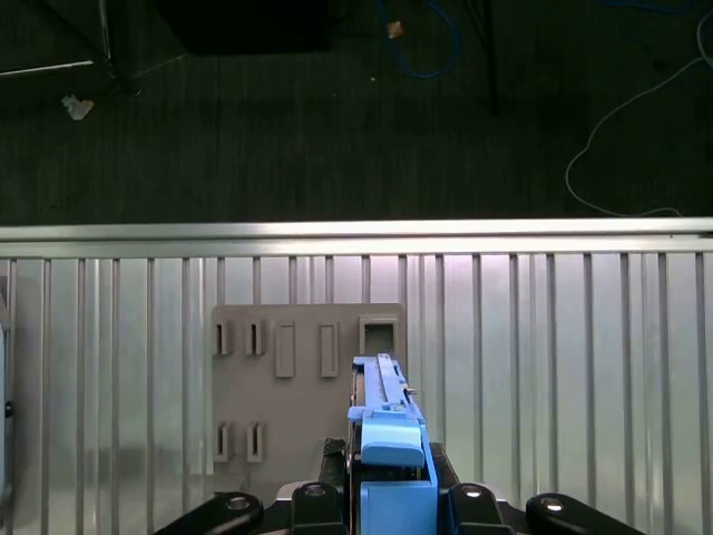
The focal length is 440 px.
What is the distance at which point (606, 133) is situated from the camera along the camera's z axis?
4.231ft

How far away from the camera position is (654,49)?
1.295m

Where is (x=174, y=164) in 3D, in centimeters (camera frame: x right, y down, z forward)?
(-54.7, -32.6, 131.4)

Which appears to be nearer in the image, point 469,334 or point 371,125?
point 469,334

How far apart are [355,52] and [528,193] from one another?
0.660 m

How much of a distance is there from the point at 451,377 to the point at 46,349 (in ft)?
1.480

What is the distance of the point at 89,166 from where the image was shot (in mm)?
1320

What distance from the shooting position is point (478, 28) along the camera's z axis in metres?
1.280

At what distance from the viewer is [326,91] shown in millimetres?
1308

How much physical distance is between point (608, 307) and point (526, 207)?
87.8 centimetres

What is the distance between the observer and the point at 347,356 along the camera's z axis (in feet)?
1.535

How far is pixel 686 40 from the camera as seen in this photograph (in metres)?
1.295

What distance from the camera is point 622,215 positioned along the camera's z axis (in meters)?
1.287

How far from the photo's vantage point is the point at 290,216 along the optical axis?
4.276 feet

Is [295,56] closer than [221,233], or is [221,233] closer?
[221,233]

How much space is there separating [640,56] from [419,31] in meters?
0.659

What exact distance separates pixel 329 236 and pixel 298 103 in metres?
0.962

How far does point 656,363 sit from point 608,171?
1002 millimetres

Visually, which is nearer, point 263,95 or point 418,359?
point 418,359

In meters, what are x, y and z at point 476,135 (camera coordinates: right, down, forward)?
(0.352, -0.406, 1.295)

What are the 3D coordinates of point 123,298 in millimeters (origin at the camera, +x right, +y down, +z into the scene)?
(-259, 28, 485)
